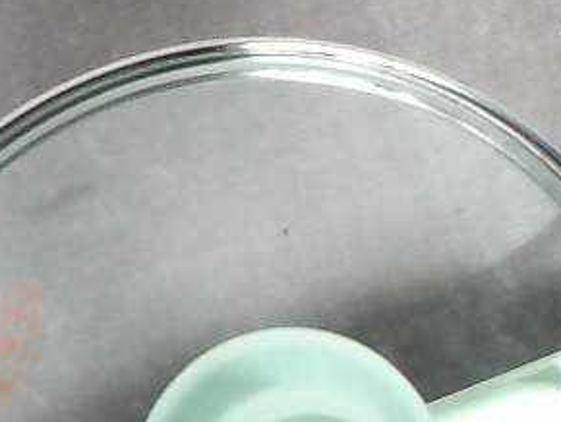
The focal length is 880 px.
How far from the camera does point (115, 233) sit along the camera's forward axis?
0.362 meters

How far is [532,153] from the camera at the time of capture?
164mm

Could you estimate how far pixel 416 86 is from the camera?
0.166 m

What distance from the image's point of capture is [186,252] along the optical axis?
1.187 feet

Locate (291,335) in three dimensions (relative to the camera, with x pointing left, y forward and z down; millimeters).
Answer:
(-2, 126, 18)

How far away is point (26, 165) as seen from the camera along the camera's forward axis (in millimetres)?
158

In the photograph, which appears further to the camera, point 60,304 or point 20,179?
point 60,304

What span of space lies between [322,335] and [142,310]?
239mm

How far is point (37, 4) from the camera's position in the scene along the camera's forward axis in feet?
1.264

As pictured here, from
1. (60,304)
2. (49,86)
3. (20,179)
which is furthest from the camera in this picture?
(49,86)

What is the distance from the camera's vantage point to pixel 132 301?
35.5 centimetres

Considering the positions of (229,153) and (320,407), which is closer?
(320,407)

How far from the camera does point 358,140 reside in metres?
0.383

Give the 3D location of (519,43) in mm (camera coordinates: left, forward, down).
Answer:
(-108, 401, -75)

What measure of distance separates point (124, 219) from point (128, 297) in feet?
0.106

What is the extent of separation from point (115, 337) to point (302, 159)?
108 mm

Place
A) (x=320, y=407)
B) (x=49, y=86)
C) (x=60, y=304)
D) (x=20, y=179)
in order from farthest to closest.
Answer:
(x=49, y=86), (x=60, y=304), (x=20, y=179), (x=320, y=407)

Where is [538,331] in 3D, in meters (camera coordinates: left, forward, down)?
(-0.110, 0.371, 0.052)

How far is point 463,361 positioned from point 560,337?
0.044m

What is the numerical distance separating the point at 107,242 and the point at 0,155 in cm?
20.7

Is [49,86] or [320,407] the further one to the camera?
[49,86]

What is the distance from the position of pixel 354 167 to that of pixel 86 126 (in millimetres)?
231

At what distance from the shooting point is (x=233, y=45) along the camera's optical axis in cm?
16.1
